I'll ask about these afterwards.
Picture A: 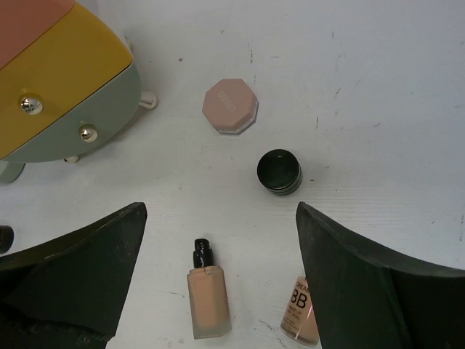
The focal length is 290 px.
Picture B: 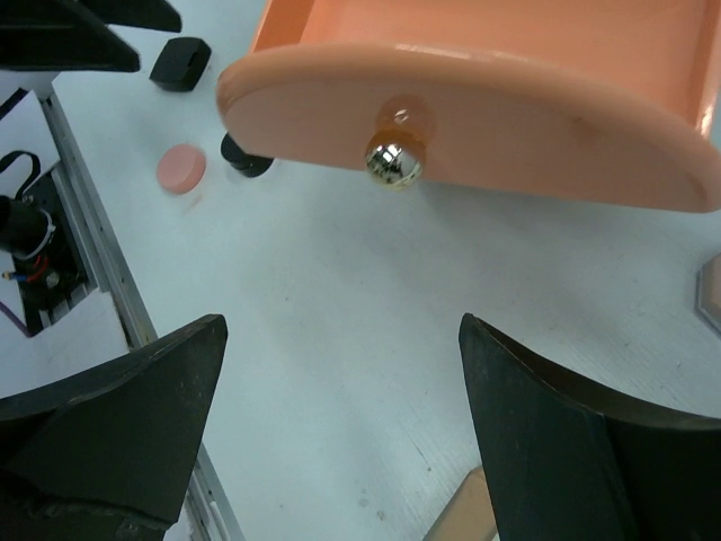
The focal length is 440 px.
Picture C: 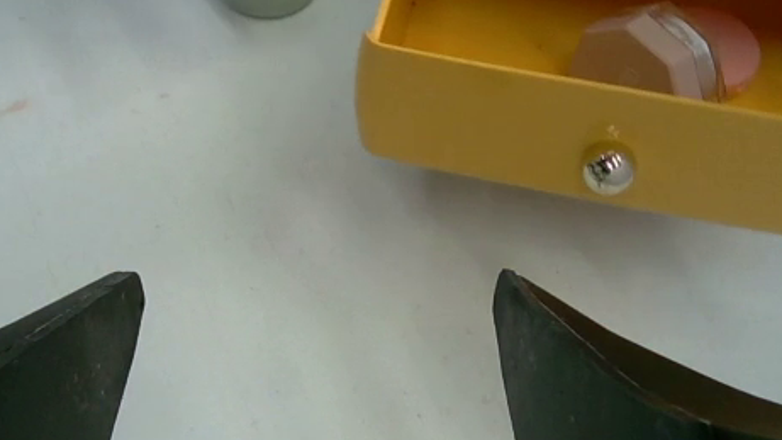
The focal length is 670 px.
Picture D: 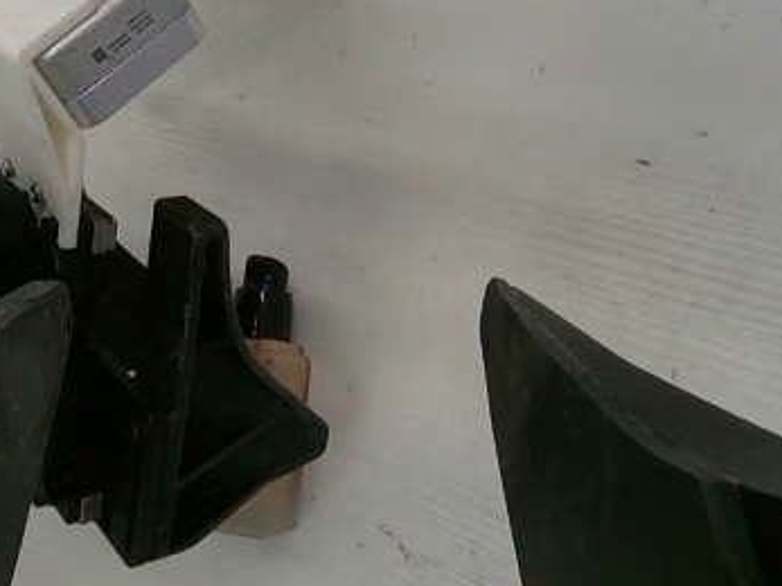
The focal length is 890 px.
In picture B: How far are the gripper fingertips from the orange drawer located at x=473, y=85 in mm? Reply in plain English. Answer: The distance from the fingertips to the orange drawer located at x=473, y=85 is 84 mm.
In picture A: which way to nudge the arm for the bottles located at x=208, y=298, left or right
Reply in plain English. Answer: To reach the bottles located at x=208, y=298, the hand has to go left.
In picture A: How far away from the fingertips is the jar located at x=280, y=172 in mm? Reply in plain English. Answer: Distance from the claw tips to the jar located at x=280, y=172 is estimated at 161 mm.
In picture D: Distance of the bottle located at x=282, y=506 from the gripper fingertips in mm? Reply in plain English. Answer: The gap from the gripper tips to the bottle located at x=282, y=506 is around 192 mm.
